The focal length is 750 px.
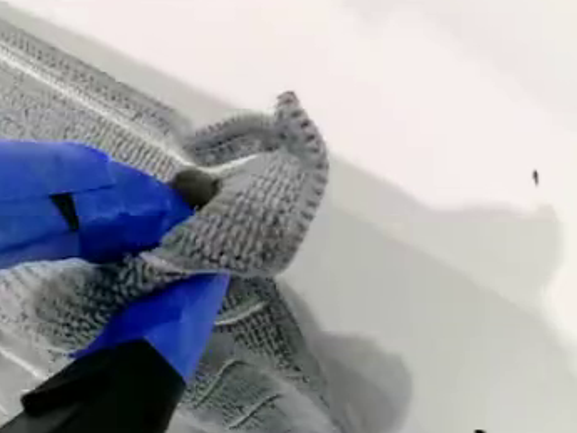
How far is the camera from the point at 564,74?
0.539 ft

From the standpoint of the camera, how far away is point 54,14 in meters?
0.22

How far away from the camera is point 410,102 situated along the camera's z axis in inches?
7.10

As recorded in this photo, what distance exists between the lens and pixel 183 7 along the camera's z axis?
200mm

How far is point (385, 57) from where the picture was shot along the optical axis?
0.18 meters

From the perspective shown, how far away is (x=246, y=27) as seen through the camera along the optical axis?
0.19 metres

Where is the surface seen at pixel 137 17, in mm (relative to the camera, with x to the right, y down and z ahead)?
(-42, -55, 206)

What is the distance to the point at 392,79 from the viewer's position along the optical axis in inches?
7.11

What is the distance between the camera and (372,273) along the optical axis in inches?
7.74

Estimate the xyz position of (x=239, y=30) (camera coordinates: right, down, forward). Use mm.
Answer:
(-13, -48, 194)

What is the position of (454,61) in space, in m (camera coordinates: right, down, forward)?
(0.038, -0.036, 0.173)

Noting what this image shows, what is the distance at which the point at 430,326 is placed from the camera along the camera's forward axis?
193 millimetres
